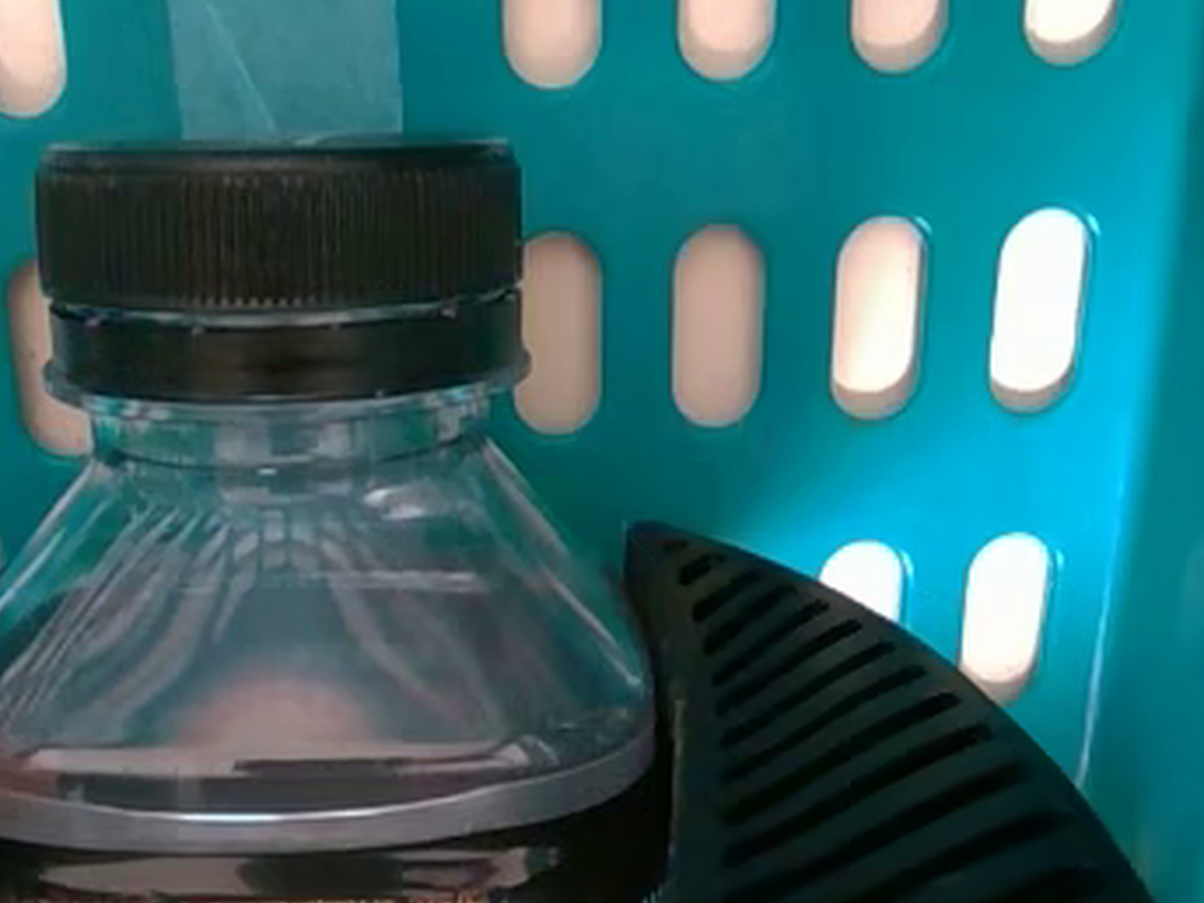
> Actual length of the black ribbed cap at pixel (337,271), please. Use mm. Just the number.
37
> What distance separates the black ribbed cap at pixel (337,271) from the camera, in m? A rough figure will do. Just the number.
0.10
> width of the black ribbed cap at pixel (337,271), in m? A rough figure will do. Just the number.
0.02
